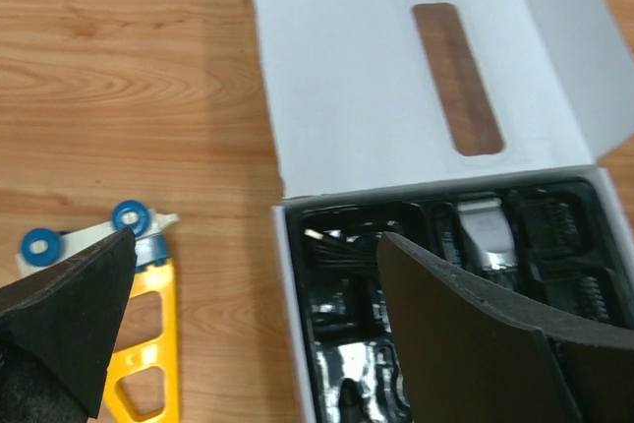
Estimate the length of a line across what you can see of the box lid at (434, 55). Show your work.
Real size ≈ 27.0 cm
Edge pixels: (263, 75), (620, 34)
Size in pixels = √((620 − 263)² + (75 − 34)²) = 359 px
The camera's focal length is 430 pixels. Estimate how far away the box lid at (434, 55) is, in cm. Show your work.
Distance = focal length × real size / size in pixels = 430 × 27.0 / 359 = 32.3 cm
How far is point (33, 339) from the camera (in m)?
0.081
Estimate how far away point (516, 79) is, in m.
0.361
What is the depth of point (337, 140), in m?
0.331
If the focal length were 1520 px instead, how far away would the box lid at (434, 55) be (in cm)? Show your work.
Distance = focal length × real size / size in pixels = 1520 × 27.0 / 359 = 114.3 cm
